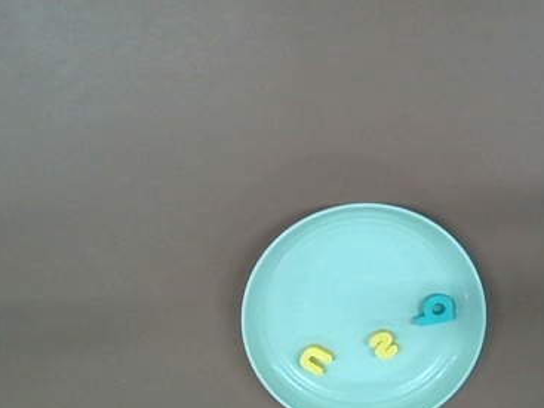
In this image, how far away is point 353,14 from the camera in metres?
0.435

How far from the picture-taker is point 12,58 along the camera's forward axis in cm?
47.5

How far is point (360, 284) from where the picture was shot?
0.469 m

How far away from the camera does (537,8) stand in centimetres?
41.6

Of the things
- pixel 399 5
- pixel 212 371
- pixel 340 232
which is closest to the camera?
pixel 399 5

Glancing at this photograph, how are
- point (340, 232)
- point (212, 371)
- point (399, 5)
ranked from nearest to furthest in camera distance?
1. point (399, 5)
2. point (340, 232)
3. point (212, 371)

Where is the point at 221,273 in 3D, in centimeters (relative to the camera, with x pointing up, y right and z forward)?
(-5.9, -4.1, 48.7)

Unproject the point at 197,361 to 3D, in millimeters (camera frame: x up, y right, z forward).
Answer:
(-137, -63, 505)

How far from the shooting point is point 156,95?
46.6cm

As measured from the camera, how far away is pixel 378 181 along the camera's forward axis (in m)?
0.456

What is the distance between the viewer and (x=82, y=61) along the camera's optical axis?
46.8 centimetres

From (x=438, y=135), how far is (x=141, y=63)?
235 mm

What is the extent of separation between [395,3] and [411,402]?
1.063ft

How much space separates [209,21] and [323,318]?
25.1 cm

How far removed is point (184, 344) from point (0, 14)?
294mm

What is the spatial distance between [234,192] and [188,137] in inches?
2.18

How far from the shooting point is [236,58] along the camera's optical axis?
45.3cm

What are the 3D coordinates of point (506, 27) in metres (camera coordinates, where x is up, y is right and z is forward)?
(0.134, 0.177, 0.422)

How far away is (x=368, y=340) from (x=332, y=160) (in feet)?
0.508

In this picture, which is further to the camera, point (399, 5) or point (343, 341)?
point (343, 341)

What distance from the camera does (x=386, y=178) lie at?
1.492 ft

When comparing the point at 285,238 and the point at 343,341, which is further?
the point at 343,341

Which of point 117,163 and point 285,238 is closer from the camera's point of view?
point 285,238
